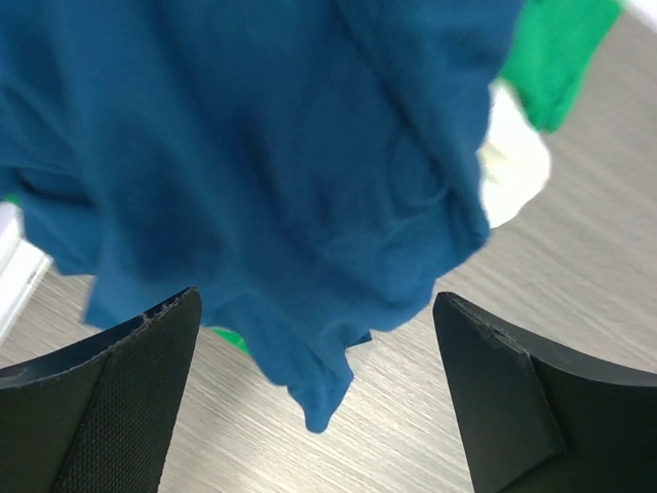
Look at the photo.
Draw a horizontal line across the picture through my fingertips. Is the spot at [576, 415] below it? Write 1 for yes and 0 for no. 1.
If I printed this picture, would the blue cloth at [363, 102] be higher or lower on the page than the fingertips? The blue cloth at [363, 102] is higher in the picture.
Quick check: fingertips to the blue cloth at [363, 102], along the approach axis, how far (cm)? The blue cloth at [363, 102]: 7.1 centimeters.
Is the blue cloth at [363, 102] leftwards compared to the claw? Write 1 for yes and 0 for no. 0
